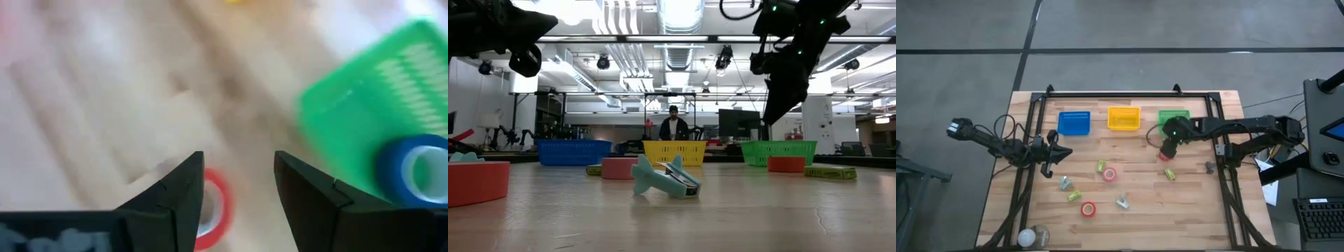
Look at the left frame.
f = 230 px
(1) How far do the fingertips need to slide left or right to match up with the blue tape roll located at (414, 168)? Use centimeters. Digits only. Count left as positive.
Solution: -15.4
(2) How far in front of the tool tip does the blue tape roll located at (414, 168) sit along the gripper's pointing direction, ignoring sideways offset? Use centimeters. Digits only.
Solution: 7.3
